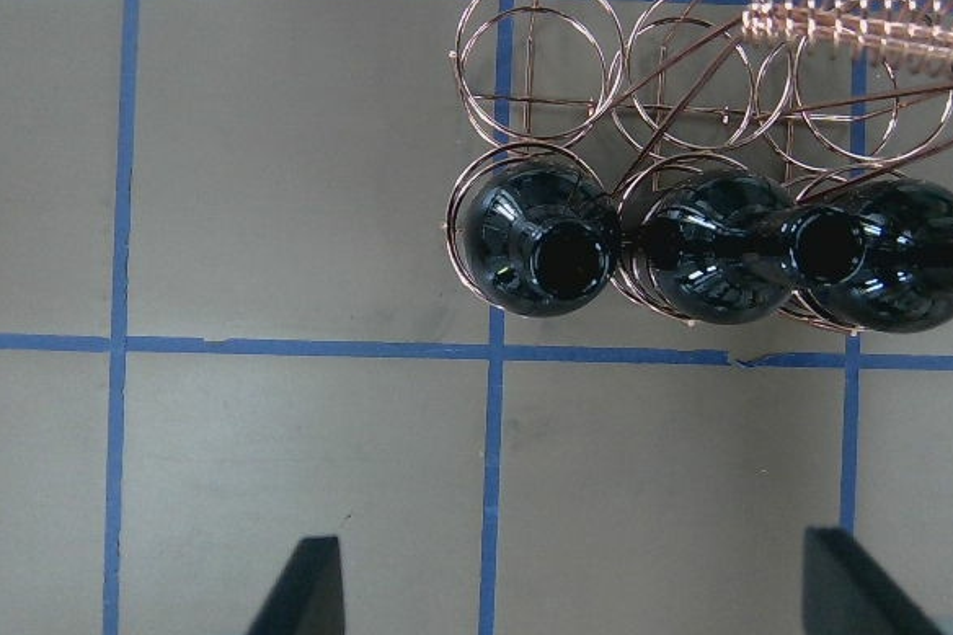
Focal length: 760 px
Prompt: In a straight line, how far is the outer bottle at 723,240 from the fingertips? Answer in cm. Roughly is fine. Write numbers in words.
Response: nineteen centimetres

